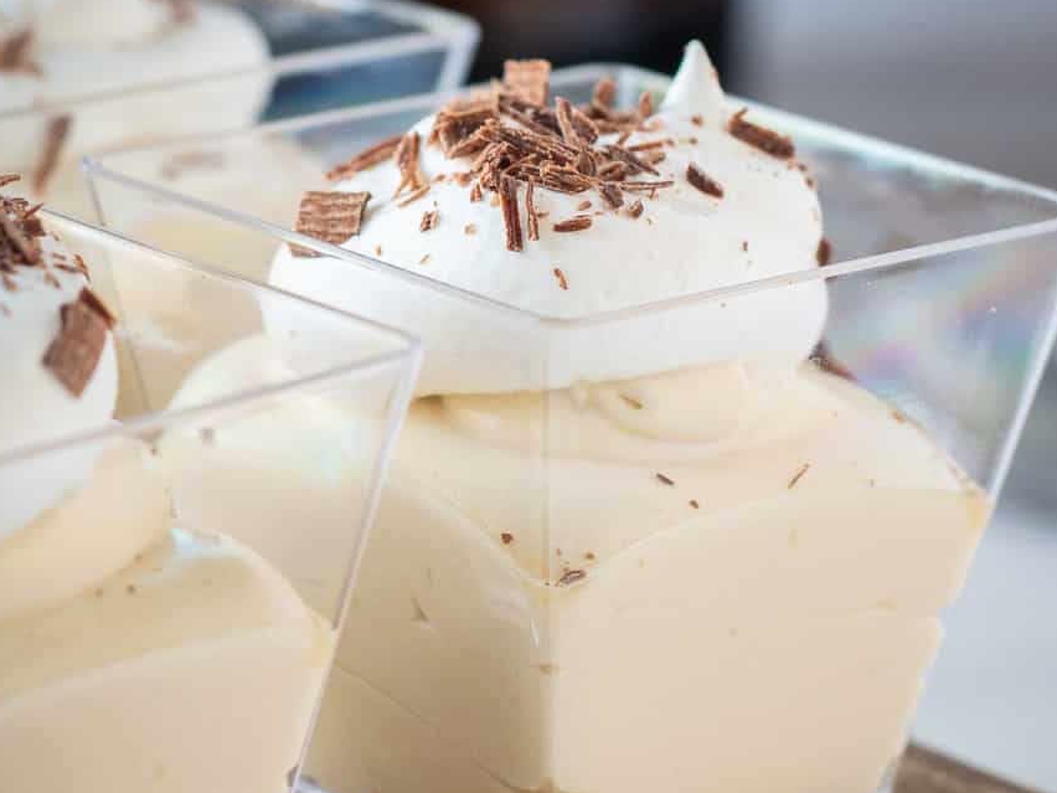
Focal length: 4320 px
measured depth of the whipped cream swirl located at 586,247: 12 inches
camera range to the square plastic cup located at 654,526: 12 inches
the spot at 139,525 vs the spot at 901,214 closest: The spot at 139,525
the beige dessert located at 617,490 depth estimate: 12 inches
